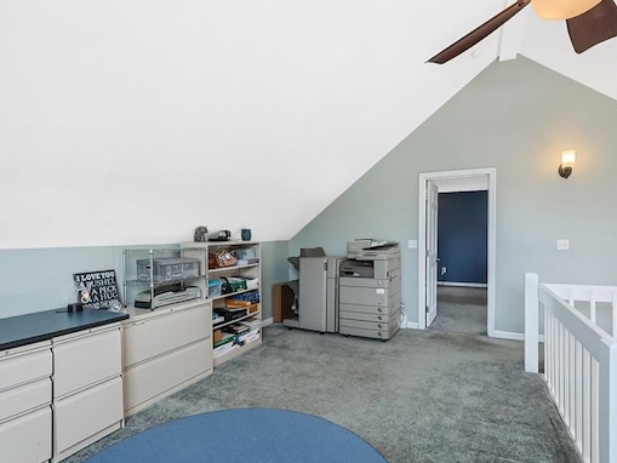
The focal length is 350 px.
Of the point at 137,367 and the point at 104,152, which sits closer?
the point at 104,152

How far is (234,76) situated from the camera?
2191 mm

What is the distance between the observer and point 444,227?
818 cm

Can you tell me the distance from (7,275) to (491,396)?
345cm

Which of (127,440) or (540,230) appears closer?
(127,440)

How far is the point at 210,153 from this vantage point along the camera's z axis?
2.71 metres

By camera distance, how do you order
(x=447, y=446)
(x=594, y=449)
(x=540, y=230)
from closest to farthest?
(x=594, y=449)
(x=447, y=446)
(x=540, y=230)

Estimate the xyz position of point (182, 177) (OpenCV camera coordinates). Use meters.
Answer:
(-0.97, -0.42, 2.77)

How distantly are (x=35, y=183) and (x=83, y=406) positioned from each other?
1.32m

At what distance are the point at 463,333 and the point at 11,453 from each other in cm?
423

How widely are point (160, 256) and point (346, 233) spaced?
8.45 ft

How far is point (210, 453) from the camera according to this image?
1033 millimetres

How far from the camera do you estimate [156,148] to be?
2.35m

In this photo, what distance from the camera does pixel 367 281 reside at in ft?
13.5

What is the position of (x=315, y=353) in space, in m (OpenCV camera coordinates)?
(0.08, 1.28, 3.70)

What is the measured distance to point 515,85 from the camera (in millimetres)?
4085

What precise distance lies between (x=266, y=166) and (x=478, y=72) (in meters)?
2.87

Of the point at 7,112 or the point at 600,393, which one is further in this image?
the point at 7,112

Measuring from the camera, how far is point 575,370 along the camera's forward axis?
197cm

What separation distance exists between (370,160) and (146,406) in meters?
3.62

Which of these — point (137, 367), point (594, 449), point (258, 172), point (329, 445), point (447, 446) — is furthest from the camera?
point (258, 172)

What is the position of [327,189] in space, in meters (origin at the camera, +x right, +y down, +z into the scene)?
(0.26, -0.54, 4.61)

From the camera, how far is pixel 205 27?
71.4 inches
